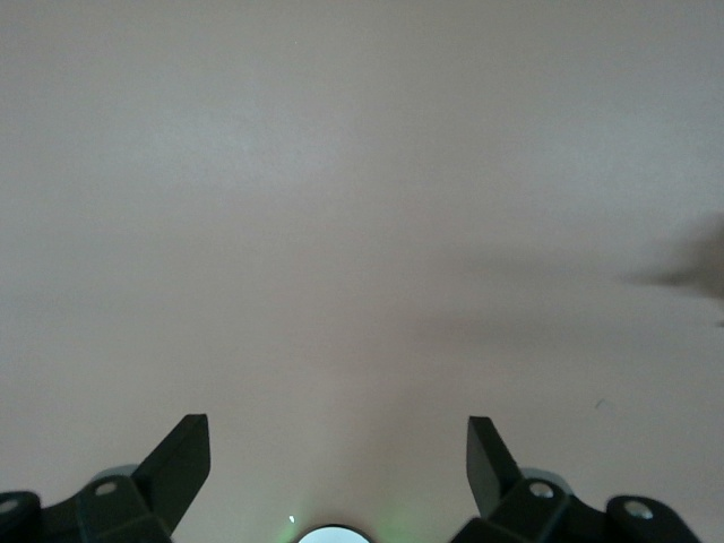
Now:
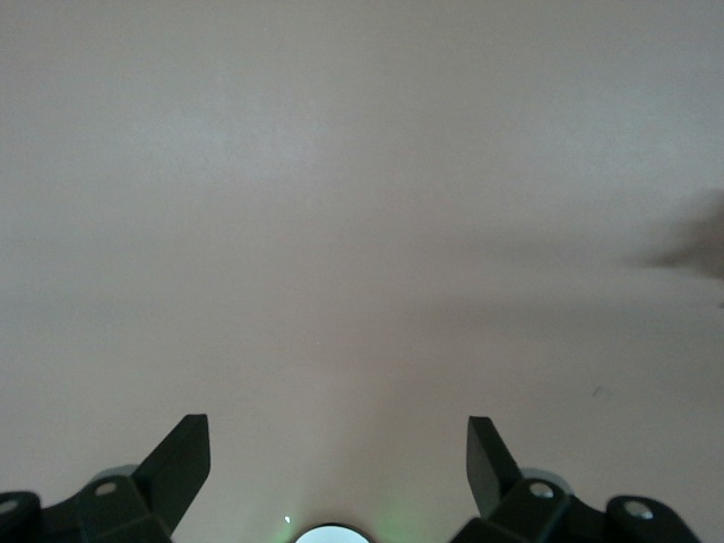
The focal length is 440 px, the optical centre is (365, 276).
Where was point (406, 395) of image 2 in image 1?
[414, 400]
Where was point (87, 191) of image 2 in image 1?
[115, 189]
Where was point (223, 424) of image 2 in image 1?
[233, 422]
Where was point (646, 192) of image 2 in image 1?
[653, 213]
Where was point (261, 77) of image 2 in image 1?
[290, 87]
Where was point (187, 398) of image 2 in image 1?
[199, 394]
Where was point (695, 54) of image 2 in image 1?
[702, 85]
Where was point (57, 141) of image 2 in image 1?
[88, 140]
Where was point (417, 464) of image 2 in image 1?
[422, 468]
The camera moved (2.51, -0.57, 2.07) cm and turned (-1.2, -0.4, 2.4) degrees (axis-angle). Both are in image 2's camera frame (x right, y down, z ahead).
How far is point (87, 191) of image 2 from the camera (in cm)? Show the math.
In image 1: (115, 189)
Lens distortion: small
With the camera's turn undone = (115, 189) rotated by (1.2, 0.4, -2.4) degrees = (114, 190)
Disparity in x = 114 - 87 = 27 px
Pixels from centre = 114 - 365 = -251 px
Depth = (focal length × move right - pixels from centre × move ahead) / disparity = (440 × 2.51 - (-251) × 2.07) / 27 = (1104.4 - (-519.57)) / 27 = 1623.97 / 27 = 60.1 cm
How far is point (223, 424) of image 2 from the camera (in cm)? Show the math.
In image 1: (233, 422)
Lens distortion: small
With the camera's turn undone = (233, 422) rotated by (1.2, 0.4, -2.4) degrees = (243, 417)
Disparity in x = 243 - 223 = 20 px
Pixels from centre = 243 - 365 = -122 px
Depth = (focal length × move right - pixels from centre × move ahead) / disparity = (440 × 2.51 - (-122) × 2.07) / 20 = (1104.4 - (-252.54)) / 20 = 1356.94 / 20 = 67.8 cm
